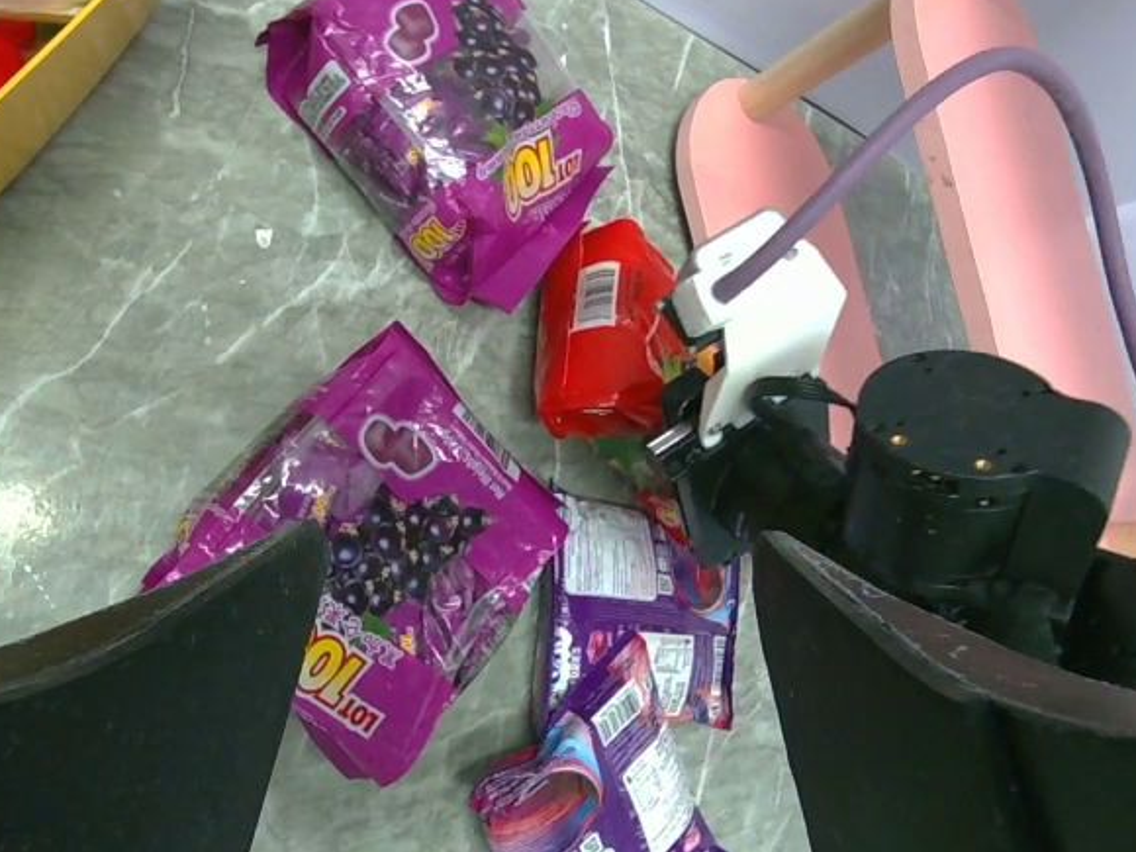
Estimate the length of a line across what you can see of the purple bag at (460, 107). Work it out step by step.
Actual size ≈ 12.8 cm
Edges: (362, 191), (540, 39)
Apparent size = √((540 - 362)² + (191 - 39)²) = 234 px
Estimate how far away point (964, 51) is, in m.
0.432
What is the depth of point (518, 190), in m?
0.408
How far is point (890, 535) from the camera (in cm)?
23.0
